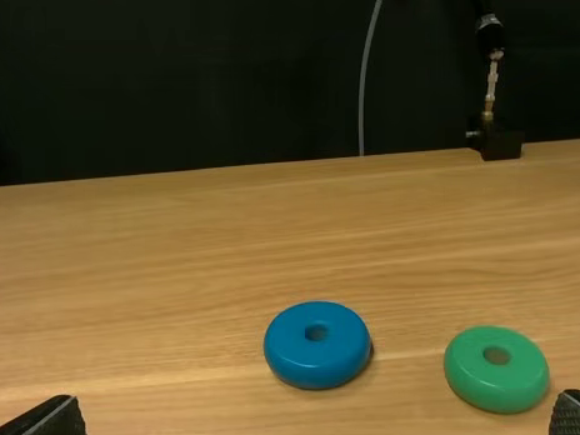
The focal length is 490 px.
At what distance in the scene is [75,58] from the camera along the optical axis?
2.051 ft

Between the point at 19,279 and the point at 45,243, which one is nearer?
the point at 19,279

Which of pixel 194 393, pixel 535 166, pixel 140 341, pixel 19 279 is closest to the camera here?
pixel 194 393

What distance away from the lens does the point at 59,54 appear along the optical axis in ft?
2.04

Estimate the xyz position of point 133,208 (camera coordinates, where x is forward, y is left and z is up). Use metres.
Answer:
(0.529, 0.167, 0.009)

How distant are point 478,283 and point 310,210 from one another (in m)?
0.19

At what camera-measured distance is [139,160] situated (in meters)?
0.69

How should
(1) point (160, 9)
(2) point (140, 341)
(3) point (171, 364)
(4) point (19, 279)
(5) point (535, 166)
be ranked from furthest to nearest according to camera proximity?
(1) point (160, 9), (5) point (535, 166), (4) point (19, 279), (2) point (140, 341), (3) point (171, 364)

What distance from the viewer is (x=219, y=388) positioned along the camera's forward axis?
29.3 cm

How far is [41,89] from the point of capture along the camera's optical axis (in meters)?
0.64

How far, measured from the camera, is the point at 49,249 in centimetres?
46.1

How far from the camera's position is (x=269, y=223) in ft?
1.56

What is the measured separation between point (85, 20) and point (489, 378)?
59.3 cm

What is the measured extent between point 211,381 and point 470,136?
1.494ft

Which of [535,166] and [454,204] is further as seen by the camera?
[535,166]

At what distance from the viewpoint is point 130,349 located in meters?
0.33

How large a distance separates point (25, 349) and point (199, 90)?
0.41 metres

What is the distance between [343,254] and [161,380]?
0.18 meters

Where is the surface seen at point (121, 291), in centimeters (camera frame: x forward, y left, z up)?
(39.1, 13.4, -6.0)

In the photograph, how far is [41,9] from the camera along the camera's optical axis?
0.60 metres

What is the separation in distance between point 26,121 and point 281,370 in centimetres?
54.7

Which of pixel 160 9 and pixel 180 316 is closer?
pixel 180 316

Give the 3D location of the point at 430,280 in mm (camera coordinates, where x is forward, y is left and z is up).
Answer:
(374, -109, -49)
